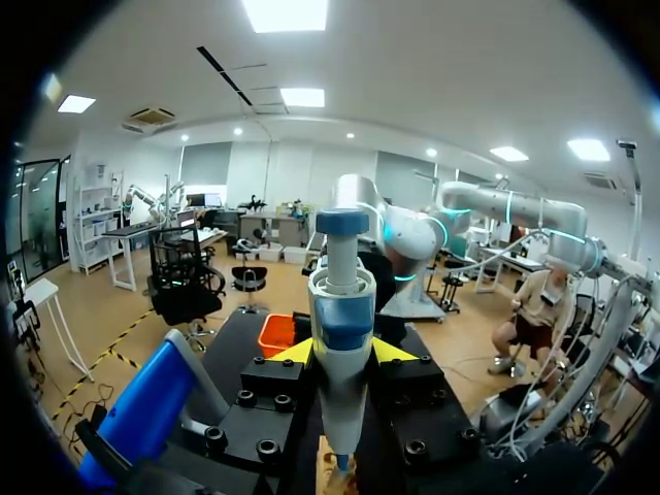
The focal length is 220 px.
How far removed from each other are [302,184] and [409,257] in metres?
5.004

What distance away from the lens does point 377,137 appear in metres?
3.903

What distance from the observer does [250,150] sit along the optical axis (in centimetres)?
468.6

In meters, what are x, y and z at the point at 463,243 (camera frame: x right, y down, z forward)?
(1.487, -0.163, 2.339)

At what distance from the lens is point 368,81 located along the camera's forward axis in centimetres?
194.5

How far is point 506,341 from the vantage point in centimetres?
134.5

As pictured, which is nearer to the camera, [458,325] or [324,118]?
[458,325]

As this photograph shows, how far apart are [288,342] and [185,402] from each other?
0.466 m

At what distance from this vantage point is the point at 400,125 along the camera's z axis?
323.8 cm

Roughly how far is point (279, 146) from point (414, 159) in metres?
3.428

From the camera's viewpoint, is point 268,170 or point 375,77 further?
point 268,170

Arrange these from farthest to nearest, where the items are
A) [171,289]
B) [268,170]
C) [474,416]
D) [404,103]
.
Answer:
[268,170], [404,103], [171,289], [474,416]

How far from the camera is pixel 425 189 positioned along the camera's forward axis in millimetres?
5377

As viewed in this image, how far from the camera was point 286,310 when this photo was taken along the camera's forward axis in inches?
88.87

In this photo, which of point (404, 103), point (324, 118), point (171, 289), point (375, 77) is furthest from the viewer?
point (324, 118)

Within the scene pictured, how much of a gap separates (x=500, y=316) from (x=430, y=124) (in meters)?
3.187

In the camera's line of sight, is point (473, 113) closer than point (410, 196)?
Yes

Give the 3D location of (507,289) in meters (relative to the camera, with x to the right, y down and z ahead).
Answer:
(3.296, 0.625, 3.346)

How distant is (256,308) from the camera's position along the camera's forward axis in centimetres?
217.6

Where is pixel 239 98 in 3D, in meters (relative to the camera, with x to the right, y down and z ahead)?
(-1.468, -2.332, 2.327)

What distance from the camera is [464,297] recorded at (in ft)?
9.909

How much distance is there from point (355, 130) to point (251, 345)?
406.3 centimetres

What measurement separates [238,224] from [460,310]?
460.8 centimetres
